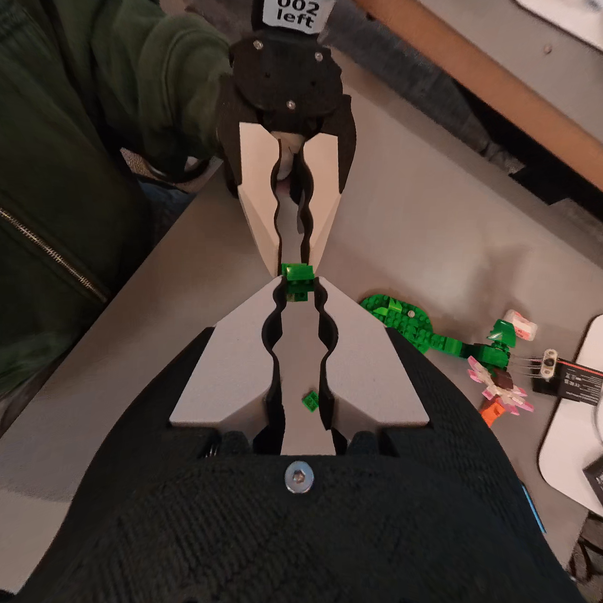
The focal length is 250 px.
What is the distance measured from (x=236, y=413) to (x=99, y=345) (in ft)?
0.866

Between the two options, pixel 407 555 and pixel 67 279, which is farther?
pixel 67 279

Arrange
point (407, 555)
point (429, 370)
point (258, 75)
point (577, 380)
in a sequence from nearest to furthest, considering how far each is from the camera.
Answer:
1. point (407, 555)
2. point (429, 370)
3. point (258, 75)
4. point (577, 380)

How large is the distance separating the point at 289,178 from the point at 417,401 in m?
0.201

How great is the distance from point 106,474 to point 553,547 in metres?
0.468

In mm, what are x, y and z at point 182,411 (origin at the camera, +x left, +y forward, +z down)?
(31, 67, 29)

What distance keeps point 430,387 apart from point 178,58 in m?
0.293

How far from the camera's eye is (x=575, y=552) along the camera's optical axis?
317 millimetres

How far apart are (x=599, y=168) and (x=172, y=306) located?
1.562ft

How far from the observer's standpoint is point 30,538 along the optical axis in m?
0.230

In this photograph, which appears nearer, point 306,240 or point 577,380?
point 306,240

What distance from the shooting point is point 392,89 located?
0.320 m

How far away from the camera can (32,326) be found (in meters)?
0.251

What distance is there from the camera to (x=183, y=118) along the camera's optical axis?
0.232 m

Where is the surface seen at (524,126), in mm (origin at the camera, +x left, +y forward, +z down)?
(-243, 275, -190)

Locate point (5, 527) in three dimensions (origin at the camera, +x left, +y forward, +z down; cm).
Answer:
(26.8, 22.9, 20.4)

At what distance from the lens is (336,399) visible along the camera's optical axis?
0.228ft

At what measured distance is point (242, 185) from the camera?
0.512 ft

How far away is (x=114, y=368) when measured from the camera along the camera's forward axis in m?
0.253

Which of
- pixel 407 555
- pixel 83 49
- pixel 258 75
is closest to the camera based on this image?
pixel 407 555

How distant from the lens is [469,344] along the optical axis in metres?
0.278

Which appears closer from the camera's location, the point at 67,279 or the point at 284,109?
the point at 284,109

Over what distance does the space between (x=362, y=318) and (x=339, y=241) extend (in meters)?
0.209
